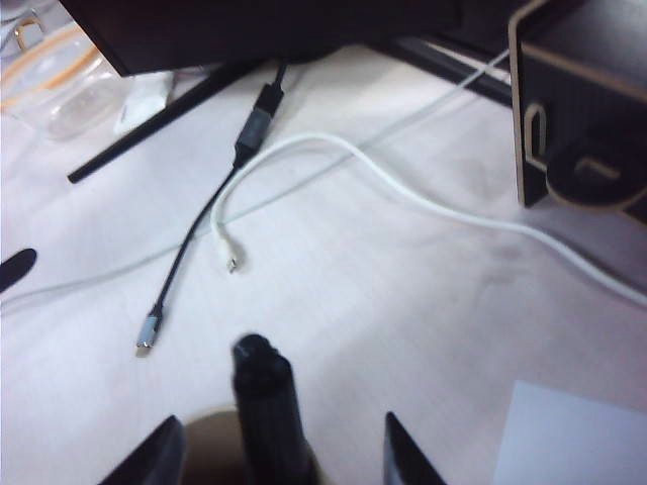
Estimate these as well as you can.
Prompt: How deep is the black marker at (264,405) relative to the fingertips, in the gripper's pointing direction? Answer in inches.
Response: ~0.4 in

